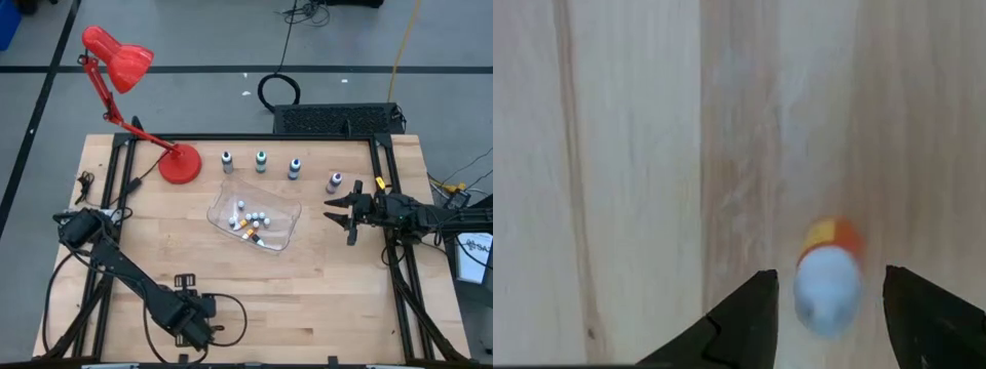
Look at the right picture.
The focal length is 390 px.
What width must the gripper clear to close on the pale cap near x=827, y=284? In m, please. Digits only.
0.017
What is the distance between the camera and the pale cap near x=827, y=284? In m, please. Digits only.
0.095
